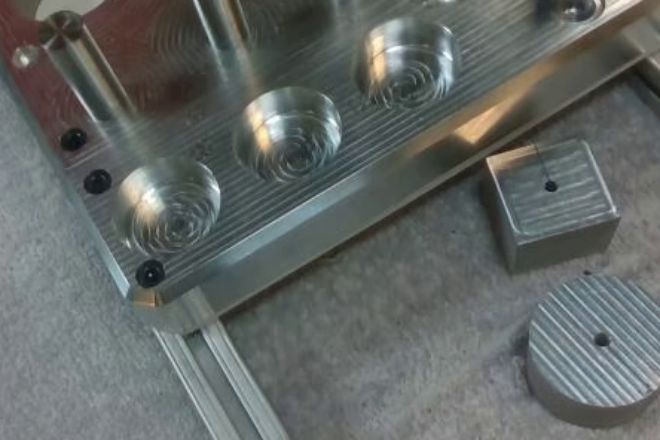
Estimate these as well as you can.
### Suppose the cylinder near <73, 52> is pushed on its right side, camera view. Does it slide toward the grey round disc?
A: no
B: yes
A: no

### If the image is revealed gradually from the bottom up, which of the cylinder near <73, 52> or the grey round disc appears last?
A: the cylinder
B: the grey round disc
A: the cylinder

### Suppose a robot must pull the grey round disc, not push it, so it ends up further off-centre in the image. Which side of the grey round disc should the gripper hold, left or right?
A: right
B: left
A: right

